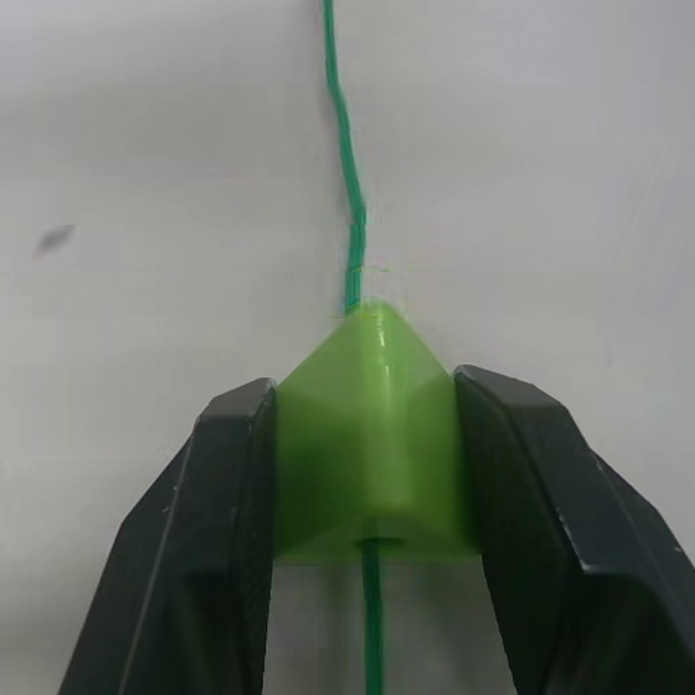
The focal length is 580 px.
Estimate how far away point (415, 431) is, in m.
0.079
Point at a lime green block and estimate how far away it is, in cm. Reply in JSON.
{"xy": [368, 415], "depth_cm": 7.8}
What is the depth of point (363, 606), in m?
0.086
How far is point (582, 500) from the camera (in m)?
0.061
